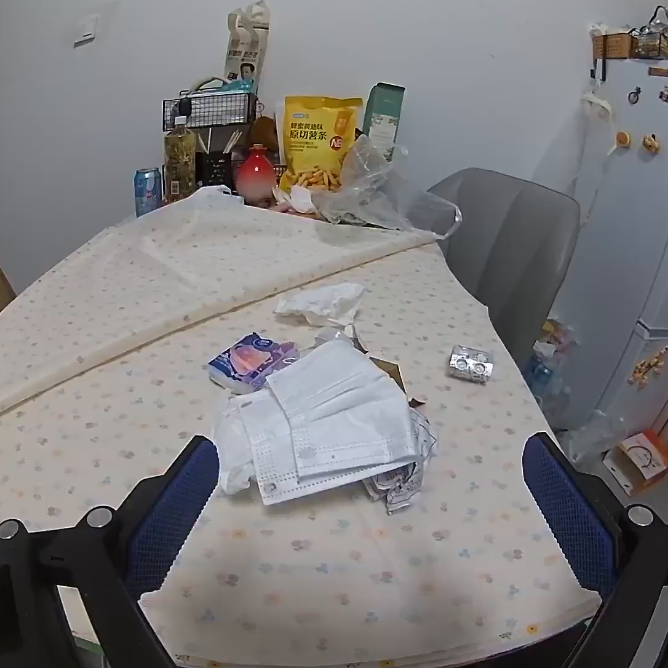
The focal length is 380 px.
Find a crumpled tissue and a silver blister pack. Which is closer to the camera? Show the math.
Crumpled tissue: at (323, 304), depth ≈ 39.9 cm
Silver blister pack: at (470, 364), depth ≈ 35.4 cm
Compare the depths: 35.4 < 39.9
Closer to the camera: silver blister pack
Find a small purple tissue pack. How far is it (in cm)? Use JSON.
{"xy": [252, 363], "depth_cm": 31.8}
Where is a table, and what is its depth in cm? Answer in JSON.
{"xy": [307, 603], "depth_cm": 16.9}
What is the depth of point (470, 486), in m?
0.26
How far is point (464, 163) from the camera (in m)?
1.15
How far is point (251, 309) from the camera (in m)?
0.43
